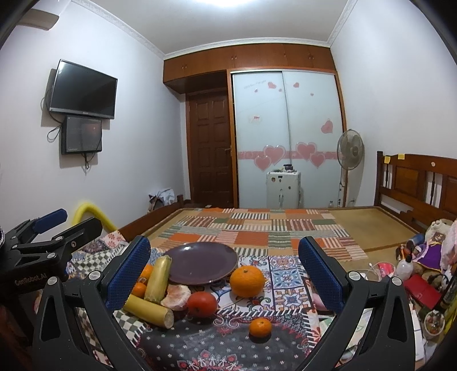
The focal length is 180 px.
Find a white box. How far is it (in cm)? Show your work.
Position in the image: (283, 190)
Edge pixels: (266, 190), (300, 190)
Span in pixels = 300 - 266 = 34 px
Real span ≈ 36.6 cm
Depth = focal length · real span / span in pixels = 180 · 36.6 / 34 = 193.8 cm
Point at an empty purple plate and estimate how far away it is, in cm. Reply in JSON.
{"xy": [201, 262], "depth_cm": 40.9}
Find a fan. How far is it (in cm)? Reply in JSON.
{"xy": [350, 151], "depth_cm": 143.7}
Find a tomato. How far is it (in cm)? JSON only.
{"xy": [201, 304], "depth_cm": 23.2}
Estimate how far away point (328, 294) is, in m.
0.067
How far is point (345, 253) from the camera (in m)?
0.657
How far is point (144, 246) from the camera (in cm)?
10.4
